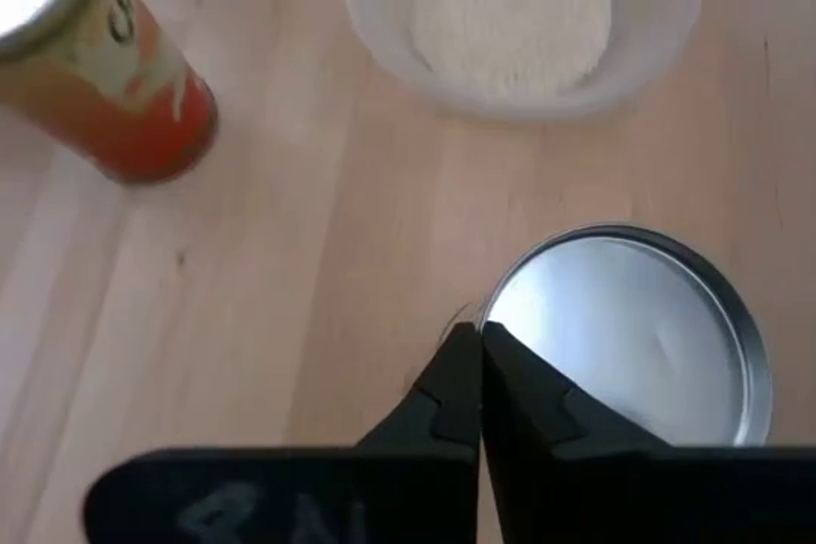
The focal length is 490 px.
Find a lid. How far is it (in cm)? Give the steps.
Position in the image: (614, 301)
Edge pixels: (538, 248), (770, 414)
Apparent size = sqrt((770 - 538)^2 + (414 - 248)^2) = 285 px
Real size: about 8.1 cm
Depth = focal length * real size / apparent size = 490 * 8.1 / 285 = 13.9 cm
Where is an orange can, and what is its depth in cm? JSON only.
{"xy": [77, 61], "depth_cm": 16.1}
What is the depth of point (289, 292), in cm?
22.3
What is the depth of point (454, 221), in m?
0.232
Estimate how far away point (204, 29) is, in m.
0.257
